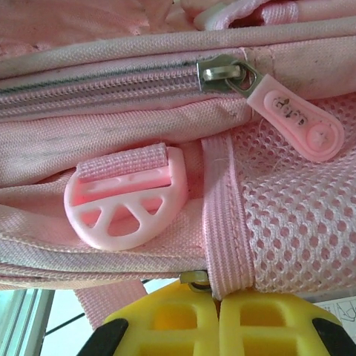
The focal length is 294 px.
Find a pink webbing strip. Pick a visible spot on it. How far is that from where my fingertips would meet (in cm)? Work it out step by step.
Where the fingertips would meet: at (217, 289), depth ≈ 9.3 cm
Pink webbing strip: at (226, 223), depth ≈ 7.5 cm
Forward = object depth - fingertip depth = 7.5 - 9.3 = -1.8 cm
Right of the fingertips ≈ 0.2 cm
Down from the fingertips ≈ -2.4 cm
Distance = sqrt(forward^2 + right^2 + down^2) = sqrt((-1.8)^2 + 0.2^2 + (-2.4)^2) = 3.0 cm
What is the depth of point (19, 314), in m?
0.37
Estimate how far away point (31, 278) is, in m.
0.08
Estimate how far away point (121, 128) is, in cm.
8.5
